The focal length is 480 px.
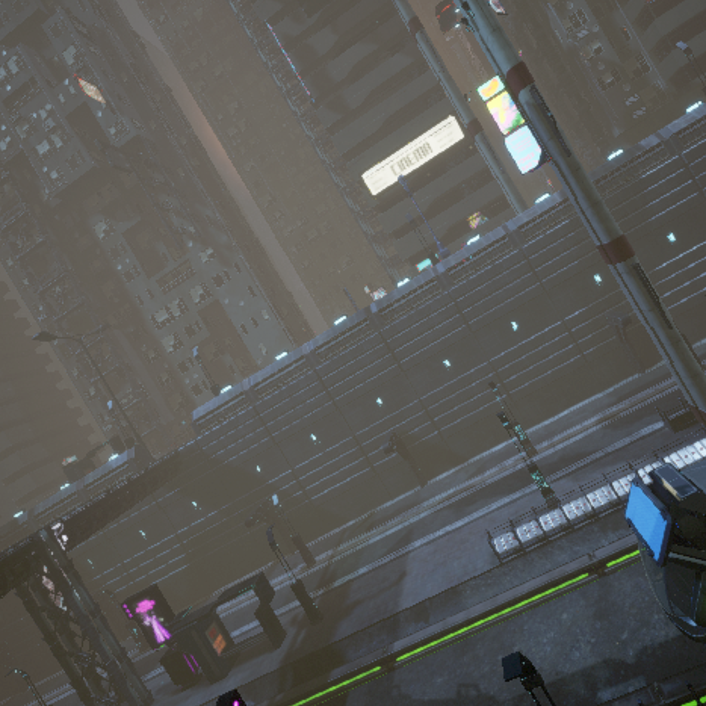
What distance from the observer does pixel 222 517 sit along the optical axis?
4191cm

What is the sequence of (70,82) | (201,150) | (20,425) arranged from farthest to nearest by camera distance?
1. (20,425)
2. (201,150)
3. (70,82)

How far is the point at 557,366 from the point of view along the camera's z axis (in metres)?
34.4

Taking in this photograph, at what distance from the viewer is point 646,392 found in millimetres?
29610

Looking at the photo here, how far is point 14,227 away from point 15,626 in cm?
4054

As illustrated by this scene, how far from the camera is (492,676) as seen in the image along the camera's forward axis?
18259 mm

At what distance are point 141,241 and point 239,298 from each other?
14.2 meters

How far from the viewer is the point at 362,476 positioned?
3875 centimetres

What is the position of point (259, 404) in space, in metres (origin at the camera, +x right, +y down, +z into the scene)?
(-7.34, 4.00, 39.70)

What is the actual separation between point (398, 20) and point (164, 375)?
44.7 metres

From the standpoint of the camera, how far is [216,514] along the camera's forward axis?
42001 millimetres

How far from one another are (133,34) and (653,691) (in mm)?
76237

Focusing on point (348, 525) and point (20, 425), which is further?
point (20, 425)

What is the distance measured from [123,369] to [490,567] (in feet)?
157

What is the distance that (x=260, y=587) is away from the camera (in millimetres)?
27323

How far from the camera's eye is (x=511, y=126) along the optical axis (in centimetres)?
2165

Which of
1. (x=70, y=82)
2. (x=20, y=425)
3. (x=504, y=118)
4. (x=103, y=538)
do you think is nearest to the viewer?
(x=504, y=118)

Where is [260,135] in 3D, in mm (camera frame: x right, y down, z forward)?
(-14310, -34501, 75888)

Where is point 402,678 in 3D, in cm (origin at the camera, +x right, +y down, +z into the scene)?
(220, 1368, 2111)

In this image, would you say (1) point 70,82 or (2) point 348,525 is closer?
(2) point 348,525

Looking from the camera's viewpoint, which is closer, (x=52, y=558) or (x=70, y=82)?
(x=52, y=558)

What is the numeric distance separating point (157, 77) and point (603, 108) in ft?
170

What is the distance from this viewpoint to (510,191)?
117 feet
